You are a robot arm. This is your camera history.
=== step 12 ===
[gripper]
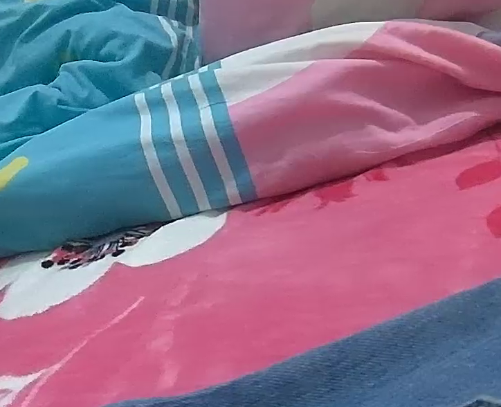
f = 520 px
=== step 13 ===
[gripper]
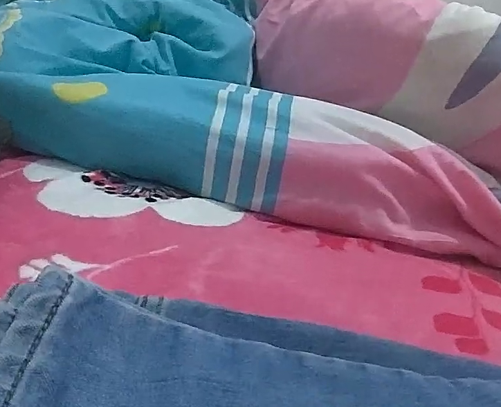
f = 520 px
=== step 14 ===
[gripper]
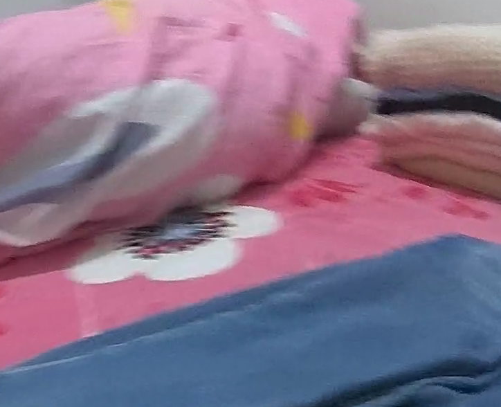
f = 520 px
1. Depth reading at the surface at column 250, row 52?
approx. 75.0 cm
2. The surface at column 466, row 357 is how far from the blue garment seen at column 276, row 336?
approx. 12.3 cm
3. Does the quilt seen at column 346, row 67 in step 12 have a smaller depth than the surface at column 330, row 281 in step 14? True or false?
false
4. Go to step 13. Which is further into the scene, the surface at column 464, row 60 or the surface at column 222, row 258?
the surface at column 464, row 60
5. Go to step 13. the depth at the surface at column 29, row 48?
approx. 55.4 cm
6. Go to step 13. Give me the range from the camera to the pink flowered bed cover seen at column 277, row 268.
approx. 41.0 cm
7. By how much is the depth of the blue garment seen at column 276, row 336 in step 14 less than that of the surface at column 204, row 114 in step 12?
11.7 cm
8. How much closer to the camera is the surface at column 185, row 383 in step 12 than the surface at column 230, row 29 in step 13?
47.4 cm
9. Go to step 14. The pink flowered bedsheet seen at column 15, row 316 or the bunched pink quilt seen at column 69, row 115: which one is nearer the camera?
the pink flowered bedsheet
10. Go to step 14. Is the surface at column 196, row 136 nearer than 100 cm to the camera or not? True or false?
true
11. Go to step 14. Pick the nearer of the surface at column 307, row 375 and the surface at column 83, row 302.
the surface at column 307, row 375
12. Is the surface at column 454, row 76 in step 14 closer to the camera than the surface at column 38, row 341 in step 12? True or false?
false
